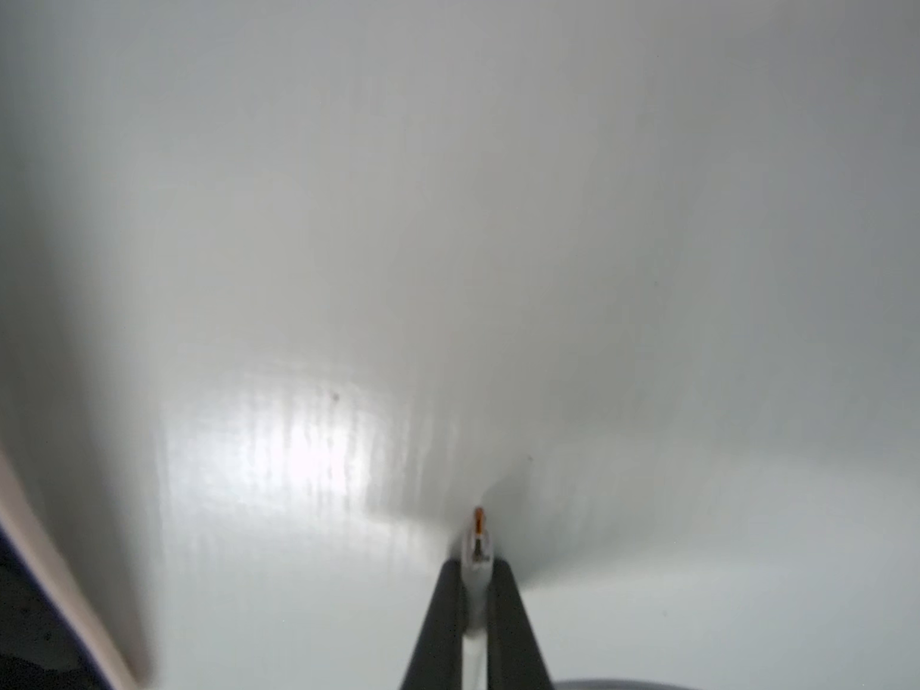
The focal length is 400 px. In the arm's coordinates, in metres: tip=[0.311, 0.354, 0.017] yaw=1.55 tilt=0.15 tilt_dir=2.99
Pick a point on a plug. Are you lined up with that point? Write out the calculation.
Plug: at (478, 539)
Where the gripper would land: (475, 573)
Offset right in the picture ~ 0.001 m
Offset up in the picture ~ 0.013 m
Picture right, in the arm's axes = (cos(yaw), sin(yaw)) = (cos(1.55), sin(1.55)) = (0.021, 1.000)
Picture up, in the arm's axes = (-sin(yaw), cos(yaw)) = (-1.000, 0.021)
Move = offset right * picture right + offset up * picture up = 0.001 * (0.021, 1.000) + 0.013 * (-1.000, 0.021) = (-0.013, 0.001) m
New position = tip + move = (0.311, 0.354) + (-0.013, 0.001) = (0.298, 0.355) m
Length of the move = sqrt((-0.013)**2 + 0.001**2) = 0.013 m
Lined up (within 0.02 m)? 0.013 < 0.02, so yes
